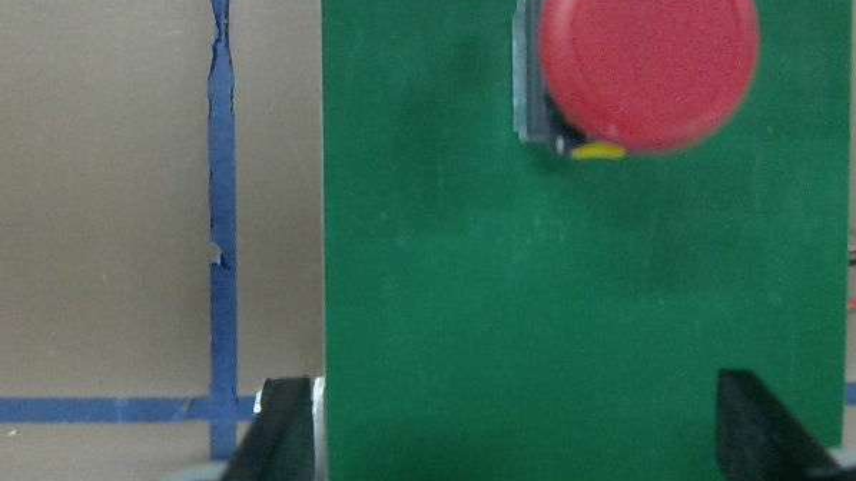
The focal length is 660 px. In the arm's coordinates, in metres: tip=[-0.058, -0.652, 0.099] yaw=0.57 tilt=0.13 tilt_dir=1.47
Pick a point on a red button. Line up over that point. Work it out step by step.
Red button: at (650, 37)
Where the gripper would land: (497, 357)
Error right in the image ≈ 0.026 m
Error up in the image ≈ 0.080 m
Image right, in the arm's axes = (cos(yaw), sin(yaw)) = (cos(0.57), sin(0.57)) = (0.842, 0.540)
Image up, in the arm's axes = (-sin(yaw), cos(yaw)) = (-0.540, 0.842)
Move = error right × image right + error up × image up = 0.026 × (0.842, 0.540) + 0.080 × (-0.540, 0.842) = (-0.021, 0.081) m
Goal = tip + move = (-0.058, -0.652) + (-0.021, 0.081) = (-0.079, -0.571) m
Length of the move = √((-0.021)² + 0.081²) = 0.084 m
Lined up before the move (within 0.02 m)? 0.084 ≥ 0.02, so no
